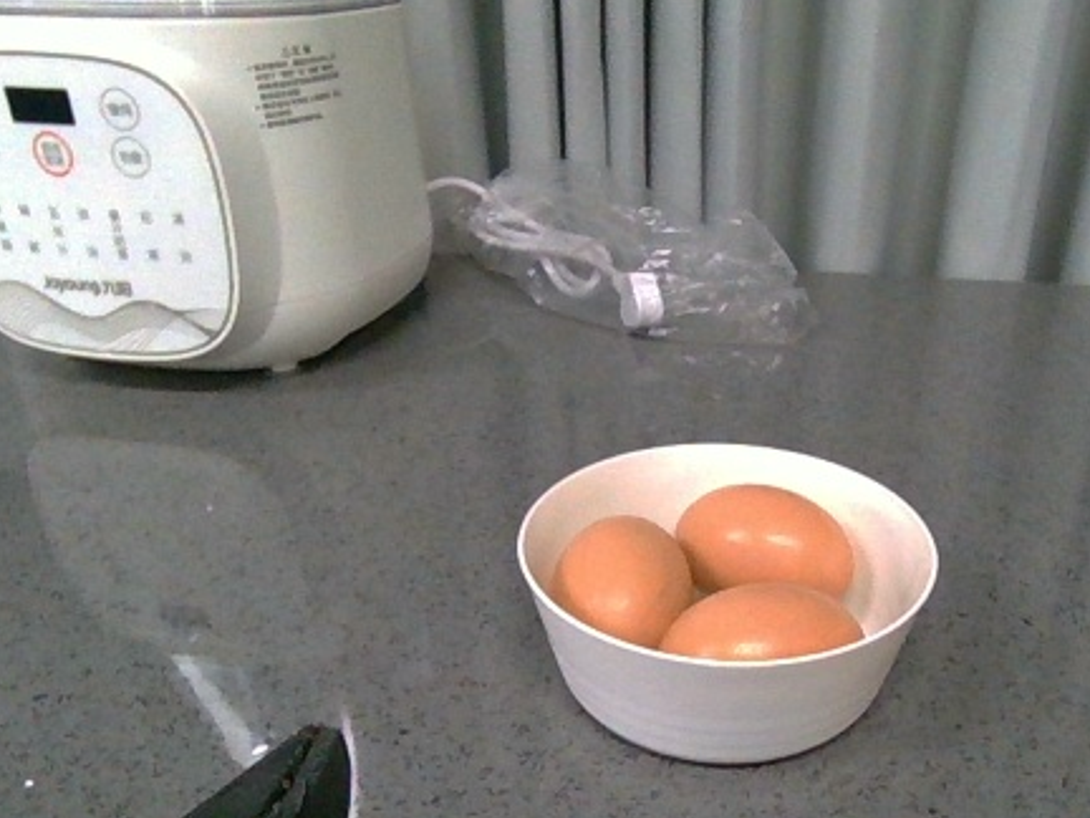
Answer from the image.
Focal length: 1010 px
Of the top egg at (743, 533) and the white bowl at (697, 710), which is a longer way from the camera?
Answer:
The top egg
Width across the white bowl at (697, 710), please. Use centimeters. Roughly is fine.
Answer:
Approx. 10 centimeters
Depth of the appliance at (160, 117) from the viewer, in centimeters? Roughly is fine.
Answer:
Approx. 41 centimeters
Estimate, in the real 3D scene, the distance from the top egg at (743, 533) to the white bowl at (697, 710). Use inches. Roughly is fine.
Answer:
Approx. 3 inches
